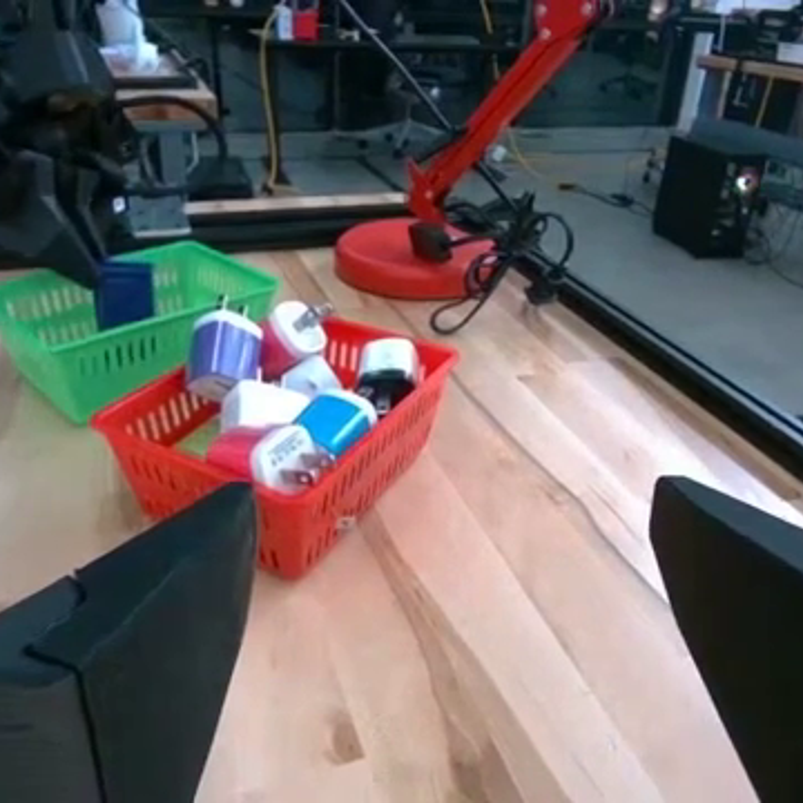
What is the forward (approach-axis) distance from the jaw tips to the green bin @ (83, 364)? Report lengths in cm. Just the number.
27.2
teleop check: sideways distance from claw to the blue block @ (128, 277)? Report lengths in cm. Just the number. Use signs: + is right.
-18.1
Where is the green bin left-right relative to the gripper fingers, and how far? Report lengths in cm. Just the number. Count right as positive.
-18.4
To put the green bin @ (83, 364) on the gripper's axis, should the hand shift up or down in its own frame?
down
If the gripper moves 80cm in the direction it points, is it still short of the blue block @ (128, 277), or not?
No
